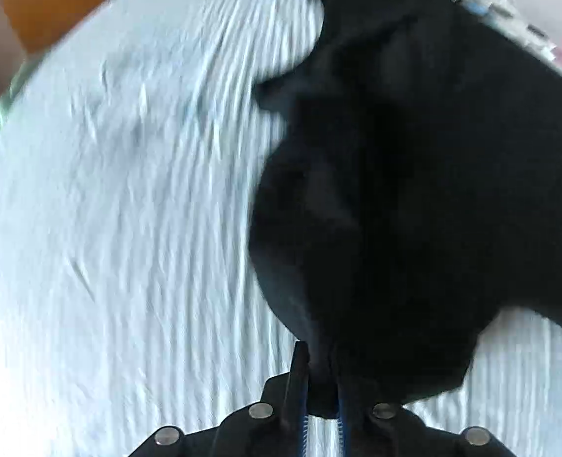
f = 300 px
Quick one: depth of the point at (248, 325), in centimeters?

16cm

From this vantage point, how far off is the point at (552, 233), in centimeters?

16cm

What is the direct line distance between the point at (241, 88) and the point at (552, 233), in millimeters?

272mm

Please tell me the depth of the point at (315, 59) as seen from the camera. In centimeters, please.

23cm

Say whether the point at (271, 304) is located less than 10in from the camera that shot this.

yes

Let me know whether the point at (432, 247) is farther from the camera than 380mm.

no

